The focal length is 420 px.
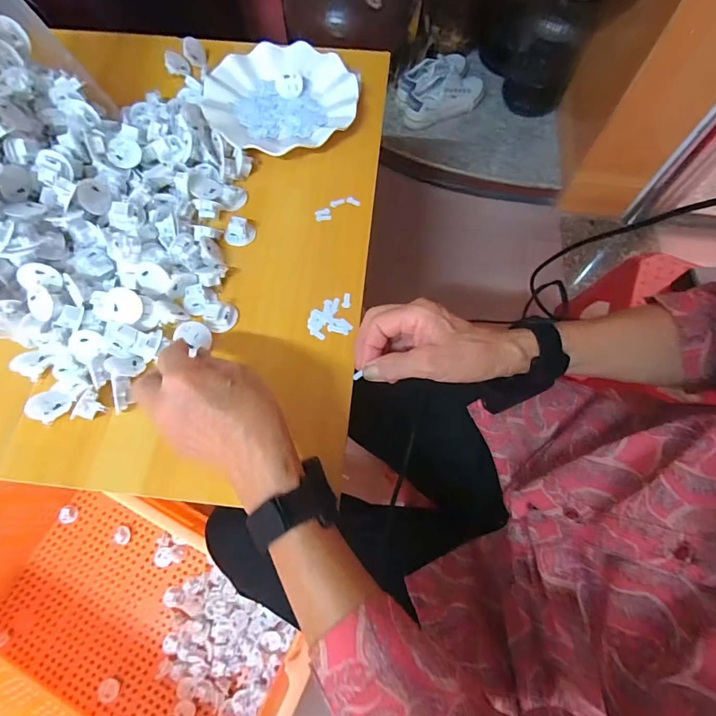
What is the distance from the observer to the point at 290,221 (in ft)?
1.498

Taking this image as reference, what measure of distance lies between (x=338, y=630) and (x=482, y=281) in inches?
35.90

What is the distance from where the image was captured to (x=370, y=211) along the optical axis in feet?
1.533

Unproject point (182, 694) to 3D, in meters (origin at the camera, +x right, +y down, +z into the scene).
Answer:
(-0.291, 0.560, 0.691)

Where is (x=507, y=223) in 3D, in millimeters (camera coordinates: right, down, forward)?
(390, -352, 1086)

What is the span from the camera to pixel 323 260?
1.442 feet

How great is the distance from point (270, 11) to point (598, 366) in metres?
1.267

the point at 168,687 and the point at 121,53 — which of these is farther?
the point at 168,687

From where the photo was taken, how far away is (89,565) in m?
0.777

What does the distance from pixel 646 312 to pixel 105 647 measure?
95.3cm

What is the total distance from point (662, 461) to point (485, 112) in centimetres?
110.4

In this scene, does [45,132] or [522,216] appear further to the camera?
[522,216]

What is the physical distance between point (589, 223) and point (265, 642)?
1.202m

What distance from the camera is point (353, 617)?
0.237 m

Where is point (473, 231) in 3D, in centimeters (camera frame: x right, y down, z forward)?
(29.8, -32.8, 107.4)

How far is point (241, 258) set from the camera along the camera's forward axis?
17.38 inches

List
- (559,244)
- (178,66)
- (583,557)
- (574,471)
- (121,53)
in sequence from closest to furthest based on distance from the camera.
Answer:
(583,557) < (574,471) < (178,66) < (121,53) < (559,244)

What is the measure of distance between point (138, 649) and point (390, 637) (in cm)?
72.2

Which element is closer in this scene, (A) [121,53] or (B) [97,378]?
(B) [97,378]

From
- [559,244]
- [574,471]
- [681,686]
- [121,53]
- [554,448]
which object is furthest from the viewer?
[559,244]

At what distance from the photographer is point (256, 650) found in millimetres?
700

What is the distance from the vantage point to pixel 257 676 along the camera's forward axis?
2.296 feet

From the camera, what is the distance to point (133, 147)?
443mm
